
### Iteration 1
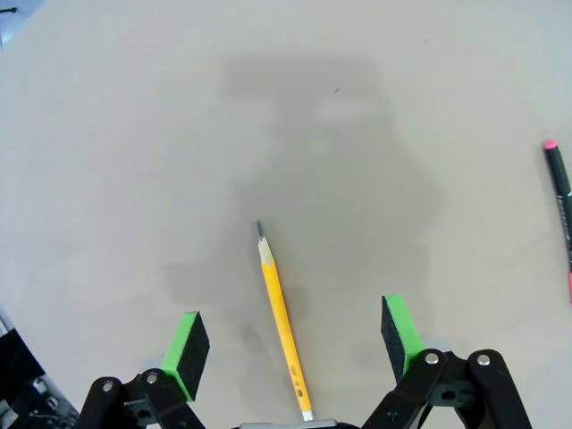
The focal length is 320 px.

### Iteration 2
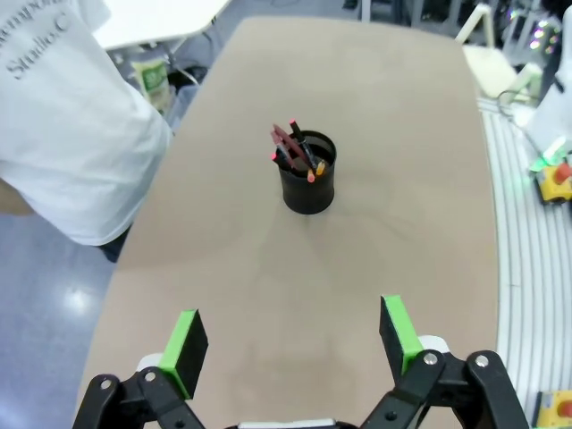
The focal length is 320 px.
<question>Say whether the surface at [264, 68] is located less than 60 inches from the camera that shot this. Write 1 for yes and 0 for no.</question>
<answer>1</answer>
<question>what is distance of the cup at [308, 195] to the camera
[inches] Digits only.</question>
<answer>17.8</answer>
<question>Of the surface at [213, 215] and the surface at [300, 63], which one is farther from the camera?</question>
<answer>surface at [300, 63]</answer>
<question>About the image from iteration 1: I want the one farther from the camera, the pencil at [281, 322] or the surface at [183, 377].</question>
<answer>pencil at [281, 322]</answer>
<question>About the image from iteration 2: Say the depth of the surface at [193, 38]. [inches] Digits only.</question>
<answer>95.7</answer>
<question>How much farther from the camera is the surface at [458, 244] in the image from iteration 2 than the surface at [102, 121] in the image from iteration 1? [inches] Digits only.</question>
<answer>11.1</answer>
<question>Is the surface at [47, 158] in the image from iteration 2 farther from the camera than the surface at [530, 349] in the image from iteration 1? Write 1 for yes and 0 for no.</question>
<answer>1</answer>
